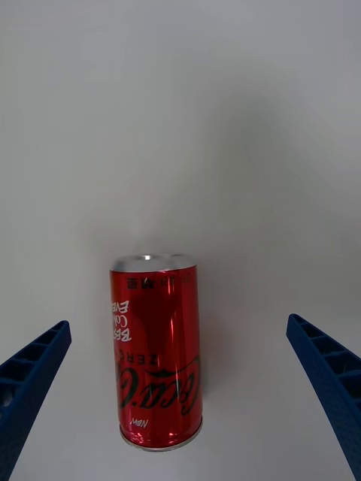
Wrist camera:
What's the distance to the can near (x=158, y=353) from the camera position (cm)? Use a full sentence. The can near (x=158, y=353) is at a depth of 15.8 cm.
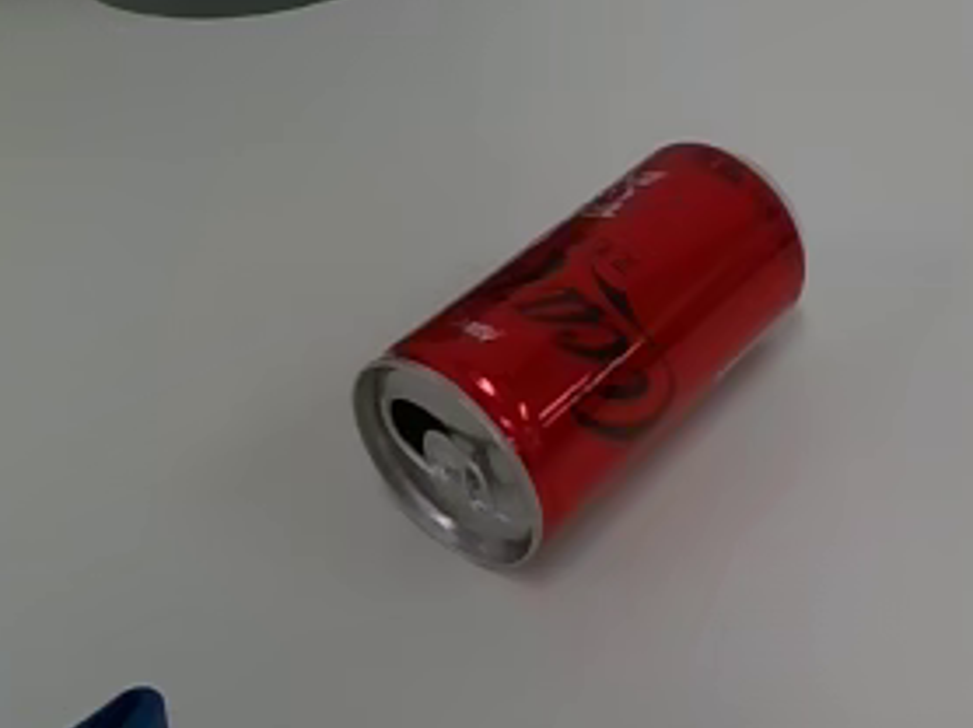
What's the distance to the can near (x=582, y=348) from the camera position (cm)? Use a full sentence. The can near (x=582, y=348) is at a depth of 28.4 cm.
